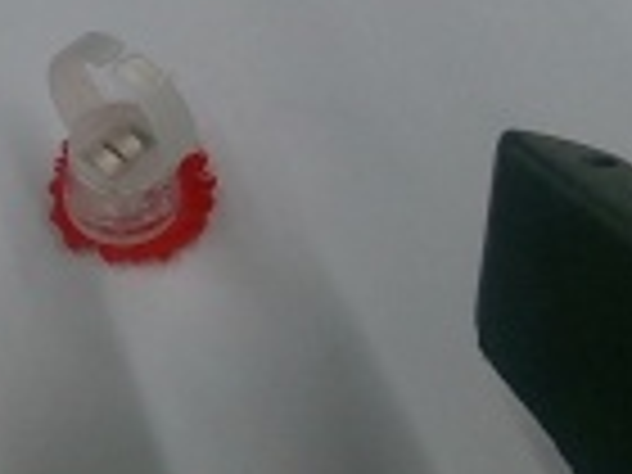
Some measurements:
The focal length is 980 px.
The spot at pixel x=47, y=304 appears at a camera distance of 13 cm.
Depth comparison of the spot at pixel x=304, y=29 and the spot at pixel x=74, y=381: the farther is the spot at pixel x=304, y=29.
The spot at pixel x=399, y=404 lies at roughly 13 cm from the camera.
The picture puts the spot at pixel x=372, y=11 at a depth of 16 cm.
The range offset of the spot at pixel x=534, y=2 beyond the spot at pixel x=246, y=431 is 4 cm.
